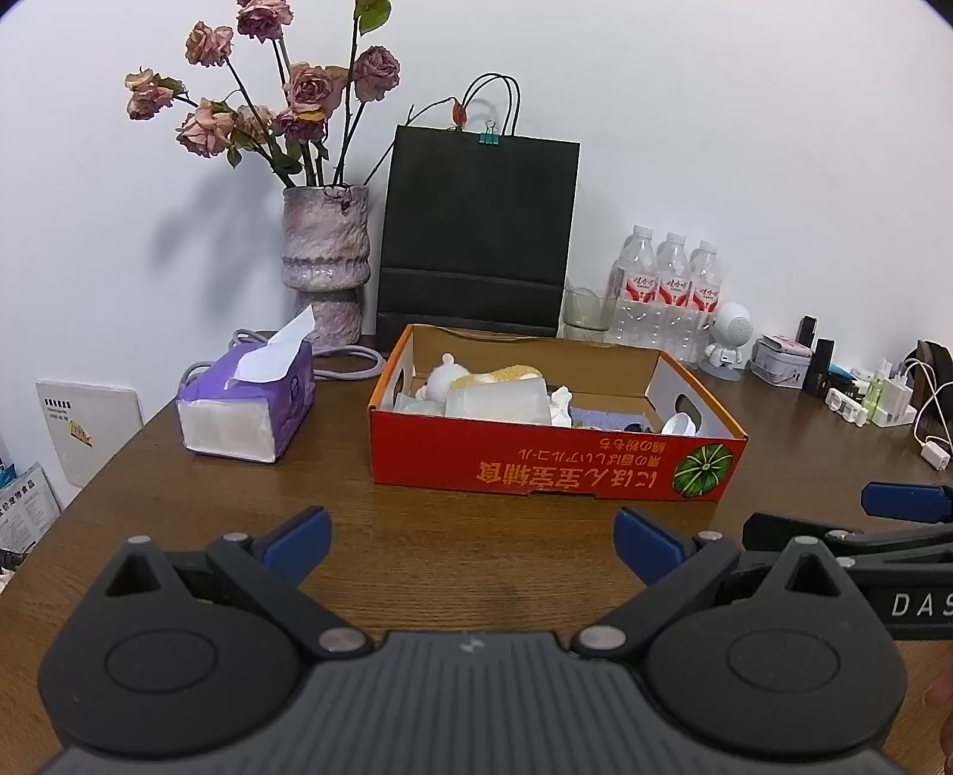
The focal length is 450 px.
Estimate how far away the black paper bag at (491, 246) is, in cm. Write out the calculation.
Actual span ≈ 24.7 cm
Edge pixels: (383, 235), (567, 254)
Apparent span = √((567 − 383)² + (254 − 235)²) = 185 px
Depth = focal length × actual span / apparent span = 450 × 24.7 / 185 = 60.1 cm
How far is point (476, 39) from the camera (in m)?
0.524
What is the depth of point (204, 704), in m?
0.039
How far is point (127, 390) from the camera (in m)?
0.764
